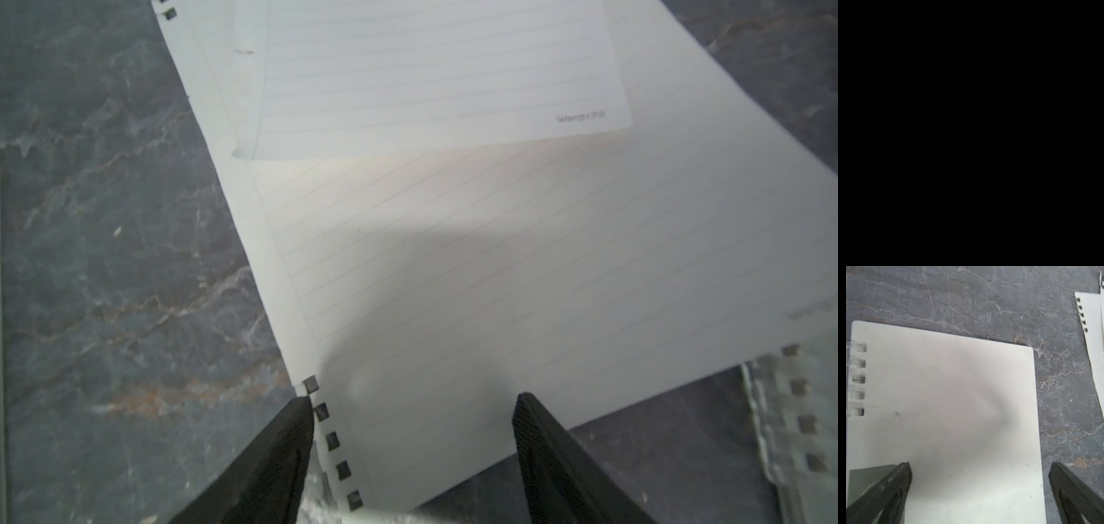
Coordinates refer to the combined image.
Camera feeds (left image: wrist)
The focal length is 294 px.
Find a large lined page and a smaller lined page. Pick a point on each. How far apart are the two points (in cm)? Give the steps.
Large lined page: at (498, 271), depth: about 10.6 cm
Smaller lined page: at (431, 68), depth: about 11.8 cm
Offset across the image: about 7.9 cm
Depth offset = 11.8 - 10.6 = 1.2 cm
Total distance = sqrt(offset across the image^2 + depth offset^2) = sqrt(7.9^2 + 1.2^2) = 8.0 cm
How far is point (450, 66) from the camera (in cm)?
11.8
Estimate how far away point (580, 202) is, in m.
0.106
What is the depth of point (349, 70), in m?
0.122
